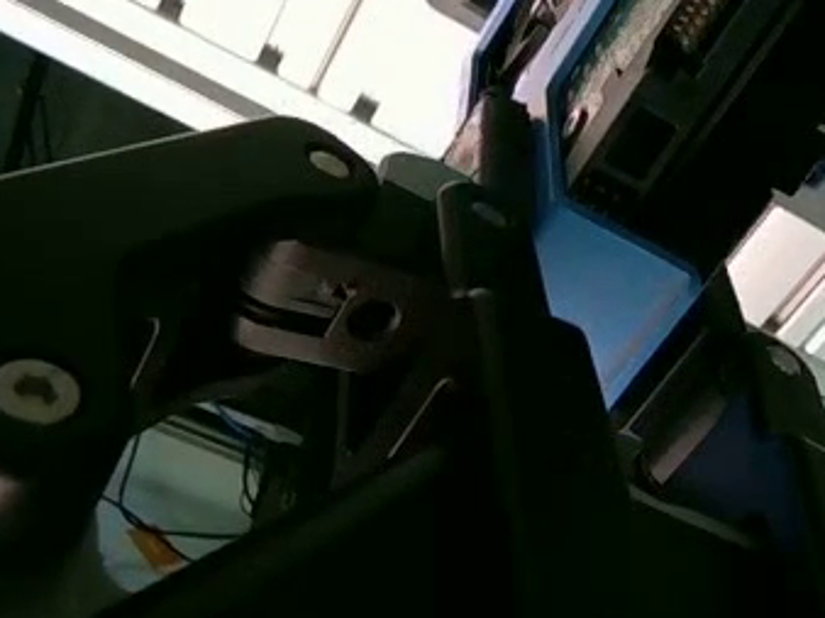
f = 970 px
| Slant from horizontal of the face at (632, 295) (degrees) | 4 |
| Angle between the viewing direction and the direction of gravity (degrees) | 34 |
